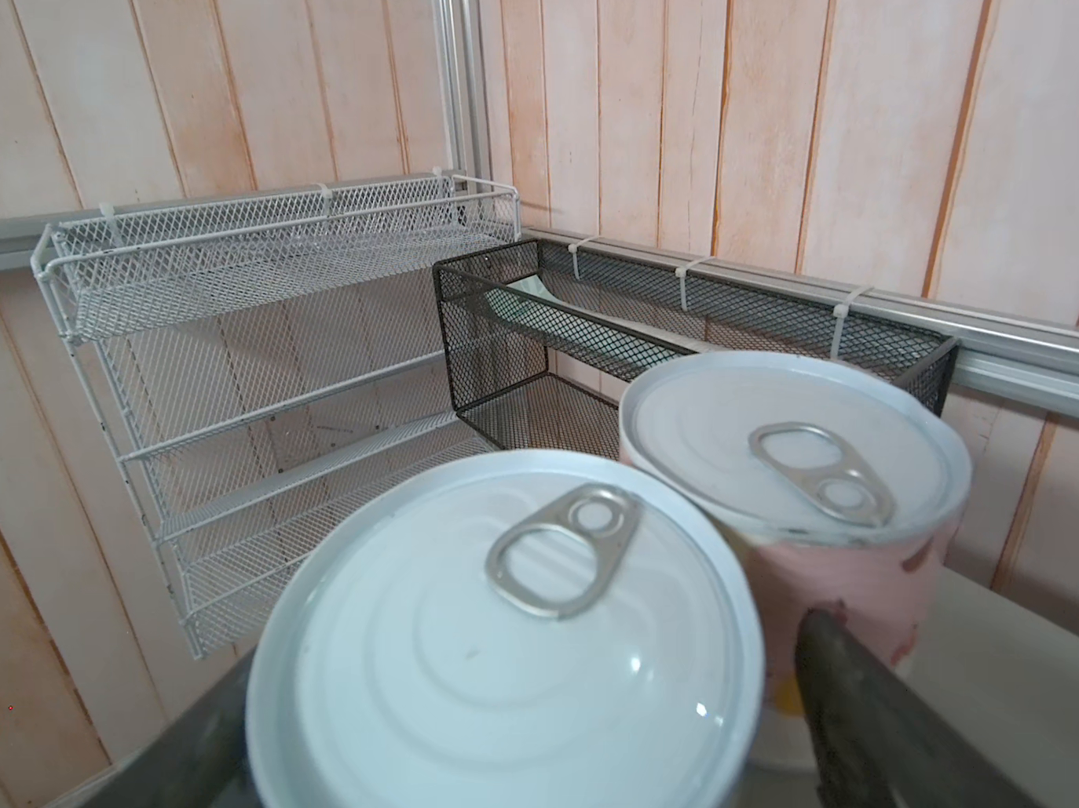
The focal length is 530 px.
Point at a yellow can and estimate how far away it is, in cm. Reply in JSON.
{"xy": [502, 637], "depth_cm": 7.8}
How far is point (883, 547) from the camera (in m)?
0.094
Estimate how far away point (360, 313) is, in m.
0.542
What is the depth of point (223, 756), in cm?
6.7
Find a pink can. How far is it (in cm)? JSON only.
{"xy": [853, 572], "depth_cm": 9.5}
